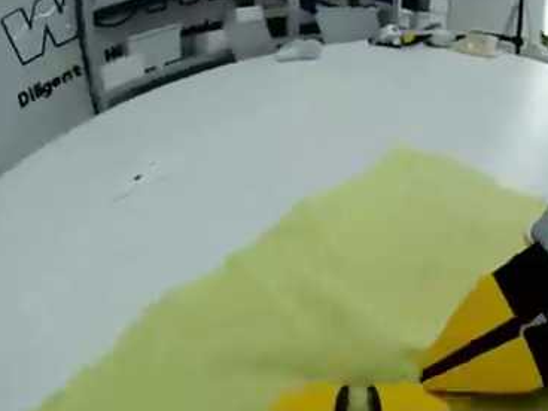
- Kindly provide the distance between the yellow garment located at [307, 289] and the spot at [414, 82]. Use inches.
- A straight line from the yellow garment located at [307, 289] to the spot at [414, 82] would be 20.5 in long.
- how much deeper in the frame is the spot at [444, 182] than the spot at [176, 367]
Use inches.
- The extra depth of the spot at [444, 182] over the spot at [176, 367] is 3.4 in.
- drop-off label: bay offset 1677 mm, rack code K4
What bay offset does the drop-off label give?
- 1677 mm
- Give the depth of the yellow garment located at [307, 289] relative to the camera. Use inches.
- The distance from the camera to the yellow garment located at [307, 289] is 6.3 in.
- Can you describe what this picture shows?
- A yellow-green cloth lies on a white table beside yellow and black gripper parts, with shelves and assorted items in the background.
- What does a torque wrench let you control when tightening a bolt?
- It lets you control how much turning force is applied to the bolt.
